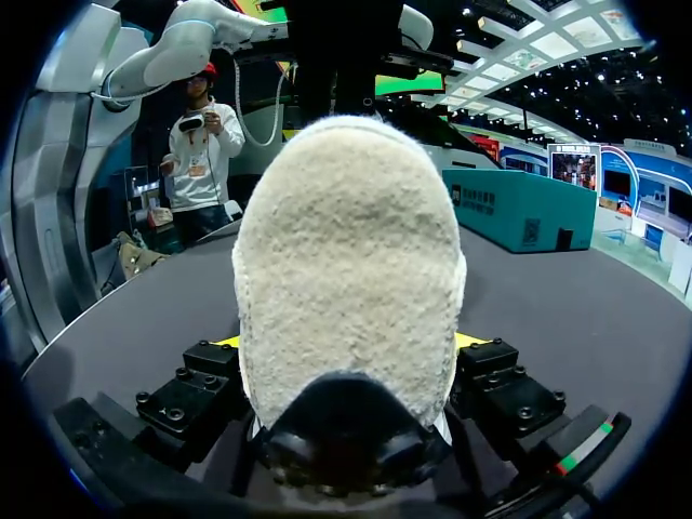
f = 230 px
Judging from the image, how far is pixel x=542, y=228 from pixel x=191, y=358?
[A] 0.22 m
[B] 0.48 m
Answer:
[B]
Who is nearer to the camera, pixel x=542, y=228 or pixel x=204, y=201?
[A] pixel x=204, y=201
[B] pixel x=542, y=228
Answer:
[B]
Determine whether pixel x=430, y=125 is located at a distance greater than 1 m from the camera.
[A] Yes
[B] No
Answer:
[A]
What is the Euclidean distance between pixel x=430, y=125 and pixel x=486, y=106?
[A] 10.53 m
[B] 4.99 m
Answer:
[B]
From where the camera stands, is pixel x=486, y=106 or pixel x=266, y=108 closer?
[A] pixel x=266, y=108
[B] pixel x=486, y=106
Answer:
[A]
